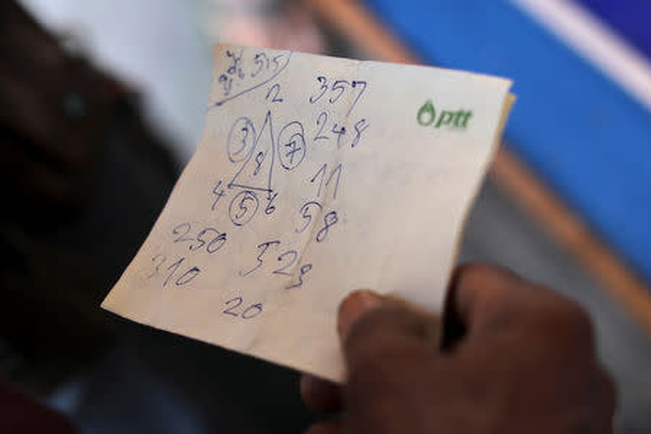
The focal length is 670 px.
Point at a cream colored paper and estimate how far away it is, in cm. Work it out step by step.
Pixel: (314, 201)
Endpoints: (135, 320), (494, 77)
Apparent size = sqrt((494 - 135)**2 + (320 - 77)**2) = 434 px
True size ~ 12.0 cm
Depth = focal length * true size / apparent size = 670 * 12.0 / 434 = 18.5 cm
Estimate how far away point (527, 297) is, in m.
0.16
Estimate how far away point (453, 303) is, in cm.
17.3
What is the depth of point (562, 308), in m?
0.15
